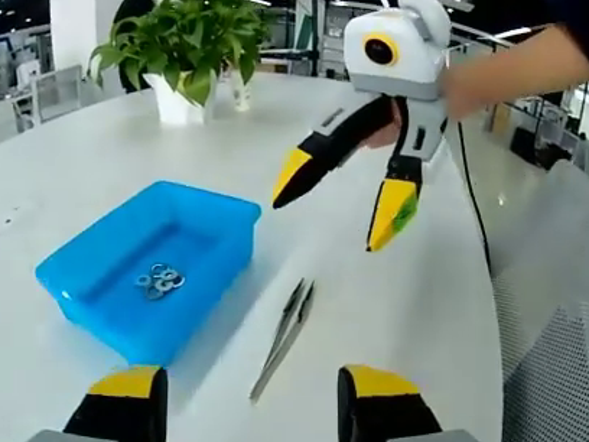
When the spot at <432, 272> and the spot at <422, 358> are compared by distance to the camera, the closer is the spot at <422, 358>.
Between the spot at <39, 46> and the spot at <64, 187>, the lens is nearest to the spot at <64, 187>.
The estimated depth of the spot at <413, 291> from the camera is 27 centimetres.
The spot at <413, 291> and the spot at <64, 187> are 49 centimetres apart.
